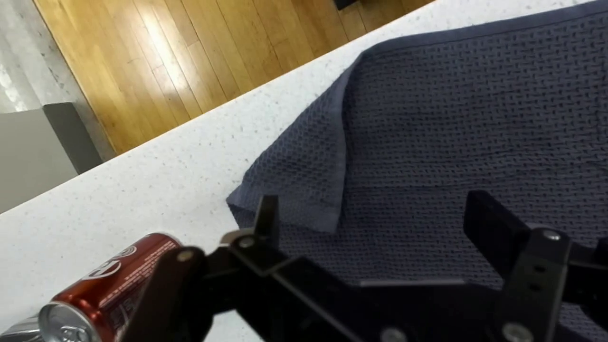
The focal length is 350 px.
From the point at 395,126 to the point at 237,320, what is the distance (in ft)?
0.779

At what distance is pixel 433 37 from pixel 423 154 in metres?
0.074

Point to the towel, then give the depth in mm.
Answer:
(451,143), 228 mm

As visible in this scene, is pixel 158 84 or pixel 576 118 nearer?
pixel 576 118

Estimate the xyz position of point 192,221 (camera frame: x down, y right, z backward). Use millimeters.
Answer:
(49, -104, -314)

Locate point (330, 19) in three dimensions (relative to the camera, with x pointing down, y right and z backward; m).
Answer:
(-0.447, 0.071, -1.051)

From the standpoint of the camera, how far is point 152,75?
4.246 ft

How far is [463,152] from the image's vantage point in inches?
8.97

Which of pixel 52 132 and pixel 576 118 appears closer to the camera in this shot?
pixel 576 118

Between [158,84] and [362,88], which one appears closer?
[362,88]

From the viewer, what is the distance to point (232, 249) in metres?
0.111

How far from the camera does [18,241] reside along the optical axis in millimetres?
396

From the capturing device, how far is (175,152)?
0.298m

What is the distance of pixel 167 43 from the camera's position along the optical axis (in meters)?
1.240

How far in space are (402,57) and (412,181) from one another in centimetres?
8.4

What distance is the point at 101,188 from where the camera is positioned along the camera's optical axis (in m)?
0.335

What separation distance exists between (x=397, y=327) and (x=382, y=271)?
0.681ft

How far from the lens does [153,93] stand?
1.315 metres
